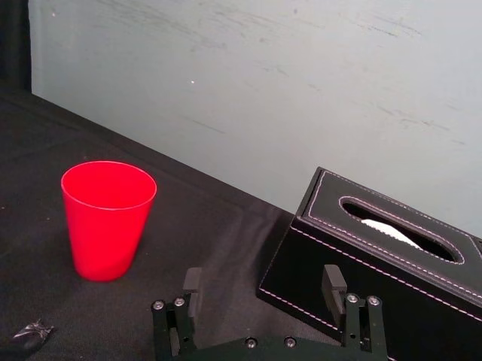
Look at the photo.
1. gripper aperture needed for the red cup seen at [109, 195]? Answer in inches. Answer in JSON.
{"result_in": 2.2}
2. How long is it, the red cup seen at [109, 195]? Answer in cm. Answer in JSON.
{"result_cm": 9.3}
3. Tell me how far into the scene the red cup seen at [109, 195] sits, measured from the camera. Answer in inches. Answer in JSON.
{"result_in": 10.0}
